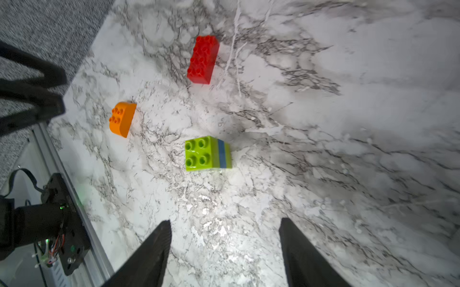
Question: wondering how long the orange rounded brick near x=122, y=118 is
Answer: My estimate is 2.3 inches.

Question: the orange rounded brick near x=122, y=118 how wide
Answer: Roughly 1.5 inches.

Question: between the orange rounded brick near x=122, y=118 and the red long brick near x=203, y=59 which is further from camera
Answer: The more distant is the orange rounded brick.

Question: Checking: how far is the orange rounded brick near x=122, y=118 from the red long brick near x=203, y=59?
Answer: I get 7.1 inches.

